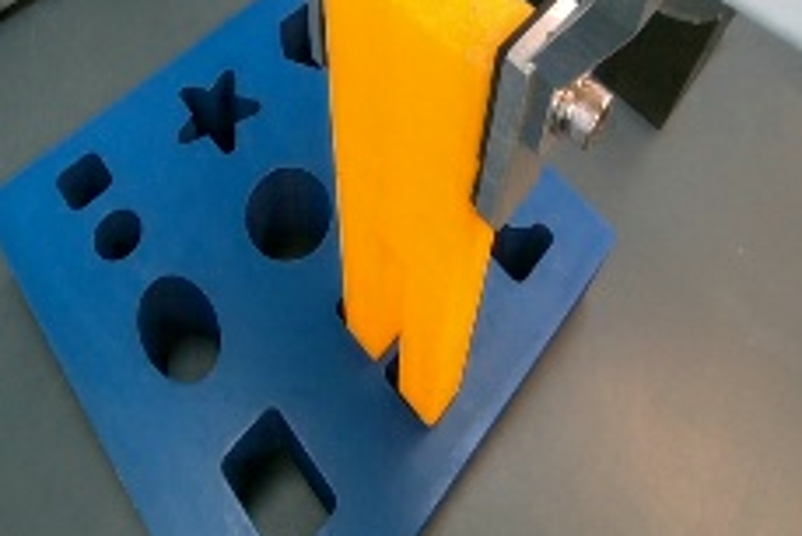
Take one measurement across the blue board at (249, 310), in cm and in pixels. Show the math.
Real size ~ 23.1 cm
Edge pixels: (45, 154), (460, 471)
Size in the image = sqrt((460 - 45)**2 + (471 - 154)**2) = 522 px
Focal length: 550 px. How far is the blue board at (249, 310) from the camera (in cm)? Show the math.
Depth = focal length * real size / size in the image = 550 * 23.1 / 522 = 24.3 cm
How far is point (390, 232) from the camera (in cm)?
16.8
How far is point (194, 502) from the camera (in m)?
0.21
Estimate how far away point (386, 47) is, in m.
0.13
